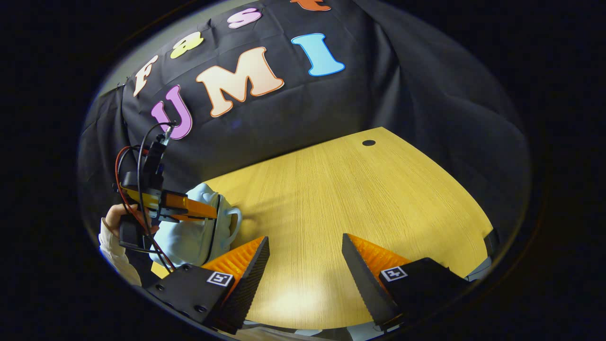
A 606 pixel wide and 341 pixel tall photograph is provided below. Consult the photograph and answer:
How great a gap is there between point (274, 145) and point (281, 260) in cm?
58.3

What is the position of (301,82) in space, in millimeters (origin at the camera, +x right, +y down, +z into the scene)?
(-10, -463, 541)

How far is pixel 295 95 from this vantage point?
57.7cm

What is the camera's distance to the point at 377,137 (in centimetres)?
59.6

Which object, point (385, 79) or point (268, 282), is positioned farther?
point (385, 79)

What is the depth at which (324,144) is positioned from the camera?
0.706 m

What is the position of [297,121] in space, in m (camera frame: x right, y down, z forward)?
(-0.027, -0.281, 0.655)

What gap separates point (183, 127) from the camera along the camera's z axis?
572 millimetres

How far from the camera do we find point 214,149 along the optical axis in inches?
27.25

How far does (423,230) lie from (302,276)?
0.265 metres

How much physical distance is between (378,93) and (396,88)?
12.1cm

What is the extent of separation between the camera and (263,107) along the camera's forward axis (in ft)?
1.954

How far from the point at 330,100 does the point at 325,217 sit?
0.560m

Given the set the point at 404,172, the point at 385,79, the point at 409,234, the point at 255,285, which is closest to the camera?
the point at 255,285

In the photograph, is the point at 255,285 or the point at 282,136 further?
the point at 282,136

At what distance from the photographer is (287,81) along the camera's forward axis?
53.5cm

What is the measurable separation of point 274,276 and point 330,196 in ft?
0.911

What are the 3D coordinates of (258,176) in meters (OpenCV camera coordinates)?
(-0.198, 0.005, 0.647)

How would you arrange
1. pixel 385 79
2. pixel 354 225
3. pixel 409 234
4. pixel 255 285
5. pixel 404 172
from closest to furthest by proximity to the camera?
pixel 255 285
pixel 409 234
pixel 354 225
pixel 404 172
pixel 385 79

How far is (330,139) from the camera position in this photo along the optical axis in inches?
28.30

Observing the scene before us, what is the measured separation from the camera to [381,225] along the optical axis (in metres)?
0.275

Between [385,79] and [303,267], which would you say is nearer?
[303,267]

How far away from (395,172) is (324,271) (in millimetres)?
355
